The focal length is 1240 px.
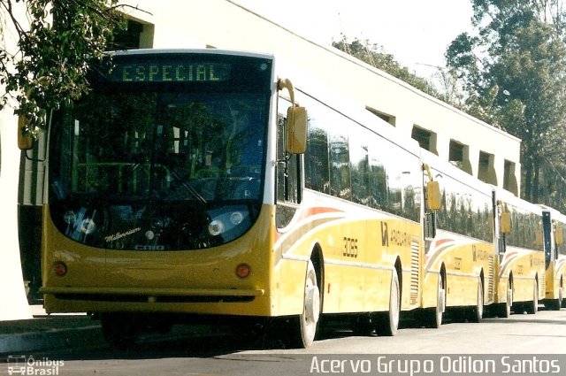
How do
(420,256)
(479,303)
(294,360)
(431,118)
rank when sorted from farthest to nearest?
(431,118)
(479,303)
(420,256)
(294,360)

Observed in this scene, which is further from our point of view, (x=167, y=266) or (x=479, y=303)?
(x=479, y=303)

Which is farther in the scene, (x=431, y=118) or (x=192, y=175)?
(x=431, y=118)

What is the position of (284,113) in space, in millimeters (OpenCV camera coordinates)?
(15, -825, 13727)

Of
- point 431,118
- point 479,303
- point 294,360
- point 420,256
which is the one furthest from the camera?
point 431,118

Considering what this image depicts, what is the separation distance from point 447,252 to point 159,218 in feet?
44.2

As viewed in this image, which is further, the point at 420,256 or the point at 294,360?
the point at 420,256

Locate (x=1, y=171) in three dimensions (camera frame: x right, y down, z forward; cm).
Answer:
(-463, -28, 2033)

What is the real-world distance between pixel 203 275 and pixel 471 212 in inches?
671

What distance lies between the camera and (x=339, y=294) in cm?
1627

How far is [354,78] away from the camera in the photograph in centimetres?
3991

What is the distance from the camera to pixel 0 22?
47.9 feet

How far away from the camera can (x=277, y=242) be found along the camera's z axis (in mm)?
13242

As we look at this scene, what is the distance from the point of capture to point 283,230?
13.5 metres

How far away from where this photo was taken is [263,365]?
40.1ft

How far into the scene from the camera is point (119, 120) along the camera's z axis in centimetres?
1339

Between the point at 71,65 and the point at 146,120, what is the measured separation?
3.39ft

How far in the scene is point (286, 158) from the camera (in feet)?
44.1

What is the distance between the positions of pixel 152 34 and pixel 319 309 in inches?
473

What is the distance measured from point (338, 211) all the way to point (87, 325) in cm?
376

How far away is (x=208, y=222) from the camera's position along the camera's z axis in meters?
13.0

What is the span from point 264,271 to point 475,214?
56.7ft

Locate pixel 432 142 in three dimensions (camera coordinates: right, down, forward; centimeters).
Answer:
(572, -173, 4750)
